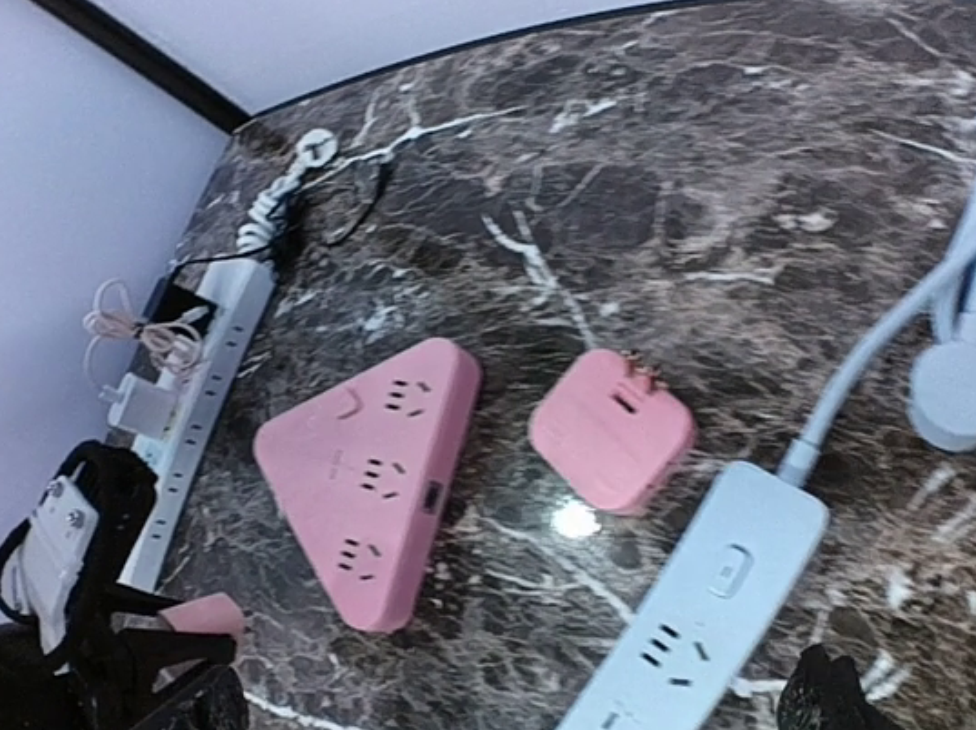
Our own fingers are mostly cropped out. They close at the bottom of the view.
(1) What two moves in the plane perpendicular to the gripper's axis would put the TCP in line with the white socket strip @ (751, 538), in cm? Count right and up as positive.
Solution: (8.4, -4.7)
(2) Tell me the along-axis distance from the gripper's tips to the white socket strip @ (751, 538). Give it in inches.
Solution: 4.0
